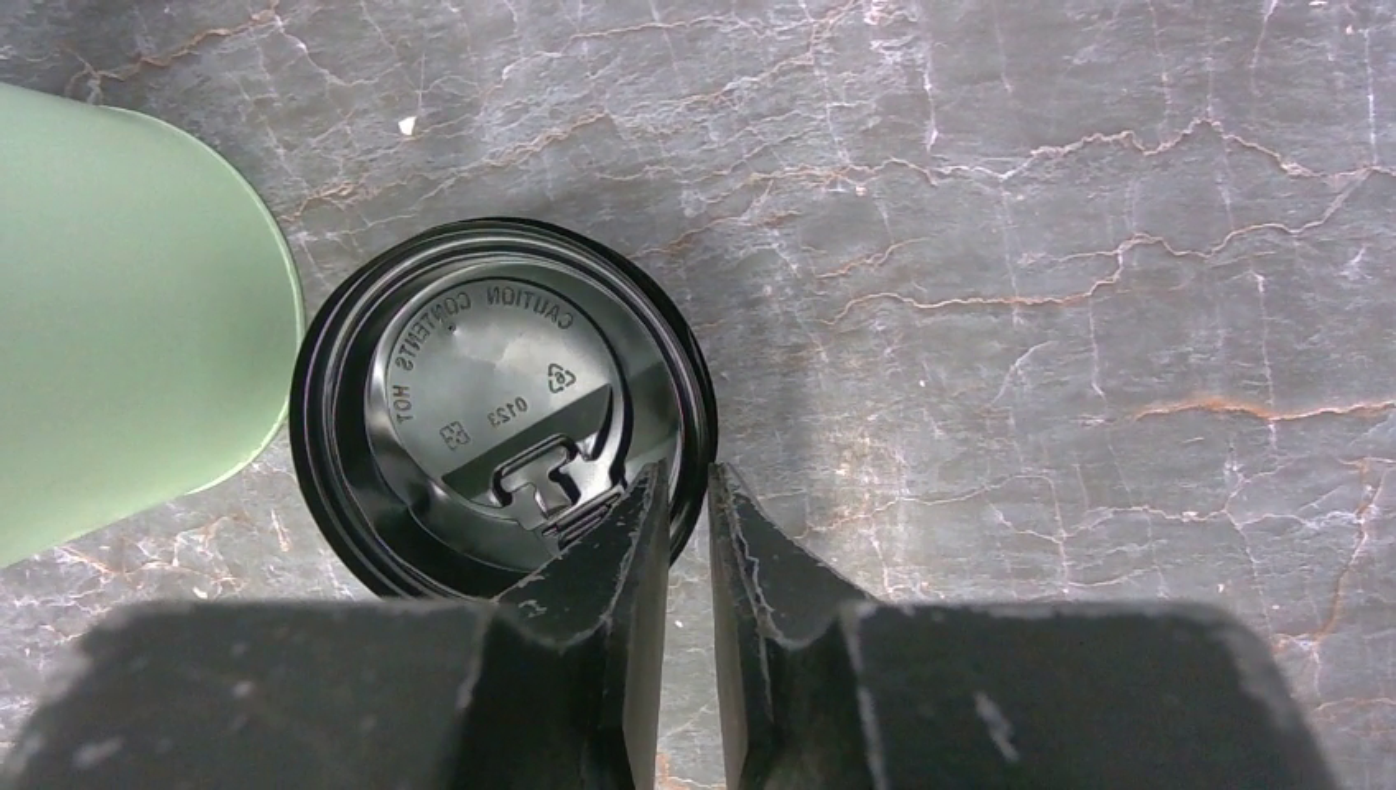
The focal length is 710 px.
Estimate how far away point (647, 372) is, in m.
0.15
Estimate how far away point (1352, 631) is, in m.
0.18
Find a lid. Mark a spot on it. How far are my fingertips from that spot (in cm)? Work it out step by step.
Where the fingertips would meet: at (686, 477), depth ≈ 15.0 cm
Lid: at (501, 371), depth ≈ 15.9 cm
Forward = object depth − fingertip depth = 15.9 − 15.0 = 0.9 cm
Right of the fingertips ≈ -4.1 cm
Down from the fingertips ≈ -2.3 cm
Distance = √(forward² + right² + down²) = √(0.9² + (-4.1)² + (-2.3)²) = 4.8 cm
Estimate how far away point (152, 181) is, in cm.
15.7
